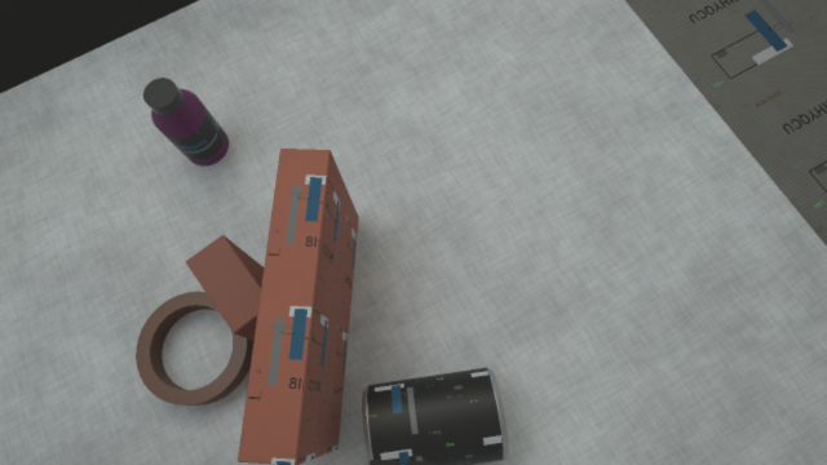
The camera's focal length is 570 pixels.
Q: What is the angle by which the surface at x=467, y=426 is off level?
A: roughly 10°
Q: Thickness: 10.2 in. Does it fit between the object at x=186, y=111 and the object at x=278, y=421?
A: no
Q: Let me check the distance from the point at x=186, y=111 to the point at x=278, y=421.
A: roughly 11.8 in
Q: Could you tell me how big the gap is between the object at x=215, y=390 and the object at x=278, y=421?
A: roughly 2.0 in
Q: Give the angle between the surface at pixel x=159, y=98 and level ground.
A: roughly 0°
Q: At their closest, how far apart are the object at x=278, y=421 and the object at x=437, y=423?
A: roughly 0.9 in
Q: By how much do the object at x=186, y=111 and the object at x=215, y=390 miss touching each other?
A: roughly 5.4 in
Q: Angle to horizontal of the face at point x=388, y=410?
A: roughly 23°
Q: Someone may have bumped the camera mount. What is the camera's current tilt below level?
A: roughly 73°
